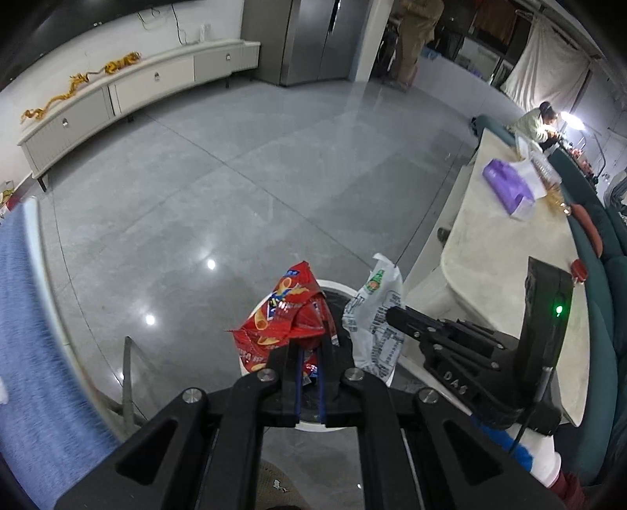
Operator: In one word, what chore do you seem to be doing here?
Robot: Tidying
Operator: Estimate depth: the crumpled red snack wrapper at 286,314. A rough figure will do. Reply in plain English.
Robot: 12 cm.
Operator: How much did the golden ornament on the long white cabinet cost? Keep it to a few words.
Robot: Can't tell from the photo.
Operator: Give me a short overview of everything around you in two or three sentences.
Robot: I'm in a room with a shiny grey tiled floor, holding my black gripper over a round bin with a red snack wrapper and a white one at its top. To the right are a pale table with a purple packet on it and a dark teal sofa, with a person in the background. A long white cabinet with a golden ornament and a grey fridge stand along the far side.
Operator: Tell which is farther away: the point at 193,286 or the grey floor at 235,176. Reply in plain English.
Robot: the grey floor at 235,176
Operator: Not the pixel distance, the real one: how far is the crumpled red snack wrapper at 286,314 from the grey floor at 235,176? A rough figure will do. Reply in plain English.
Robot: ~90 cm
